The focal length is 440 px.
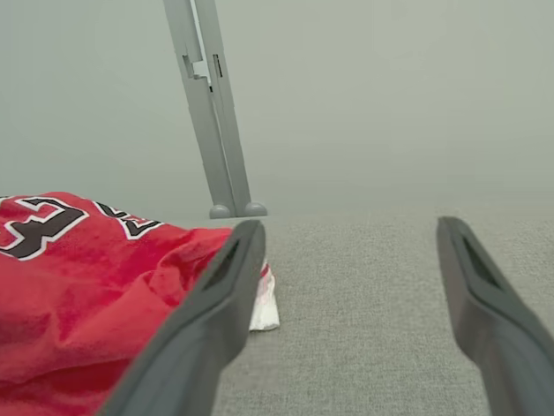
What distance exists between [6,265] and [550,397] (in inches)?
11.01

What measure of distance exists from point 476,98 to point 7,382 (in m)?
0.677

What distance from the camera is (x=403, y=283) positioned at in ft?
1.069

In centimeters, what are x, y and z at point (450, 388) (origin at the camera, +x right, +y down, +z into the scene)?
(9.9, 10.3, 24.0)

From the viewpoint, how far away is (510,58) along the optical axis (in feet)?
2.060

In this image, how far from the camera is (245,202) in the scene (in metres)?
0.816

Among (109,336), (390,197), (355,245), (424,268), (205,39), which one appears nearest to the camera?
(109,336)

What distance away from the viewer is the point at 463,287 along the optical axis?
0.273 feet

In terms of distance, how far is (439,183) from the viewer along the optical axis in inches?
28.96

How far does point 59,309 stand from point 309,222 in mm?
253

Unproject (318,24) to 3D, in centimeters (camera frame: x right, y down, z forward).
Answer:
(6.4, -28.1, 65.4)

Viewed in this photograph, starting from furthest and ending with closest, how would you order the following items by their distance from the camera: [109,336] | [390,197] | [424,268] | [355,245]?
[390,197]
[355,245]
[424,268]
[109,336]

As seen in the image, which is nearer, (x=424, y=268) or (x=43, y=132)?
(x=424, y=268)

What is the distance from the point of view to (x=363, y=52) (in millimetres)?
662

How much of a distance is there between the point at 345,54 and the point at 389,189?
245 millimetres

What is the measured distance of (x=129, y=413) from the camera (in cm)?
6.5

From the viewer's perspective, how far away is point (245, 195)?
809 mm

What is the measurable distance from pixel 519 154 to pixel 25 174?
2.920 ft

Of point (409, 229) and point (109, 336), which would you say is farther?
point (409, 229)

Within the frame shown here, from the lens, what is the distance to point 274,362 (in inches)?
10.94

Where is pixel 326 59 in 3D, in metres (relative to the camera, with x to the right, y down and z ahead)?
(0.078, -0.234, 0.676)

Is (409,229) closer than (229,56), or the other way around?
(409,229)

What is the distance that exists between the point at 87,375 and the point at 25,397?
3.7cm
